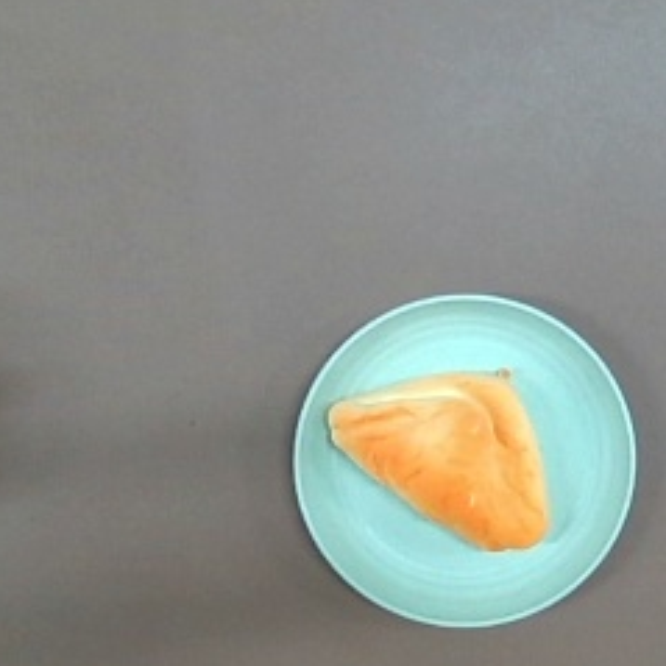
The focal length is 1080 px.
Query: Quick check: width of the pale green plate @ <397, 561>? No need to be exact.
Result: About 200 mm.
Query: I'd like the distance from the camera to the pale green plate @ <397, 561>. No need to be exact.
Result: About 650 mm.
